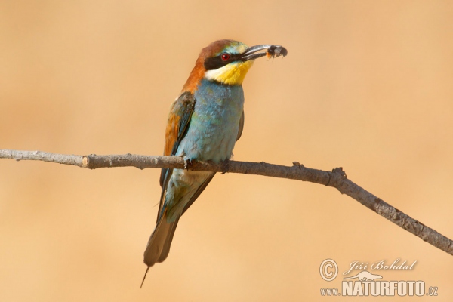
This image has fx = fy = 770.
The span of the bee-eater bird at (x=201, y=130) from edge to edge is 6 centimetres.
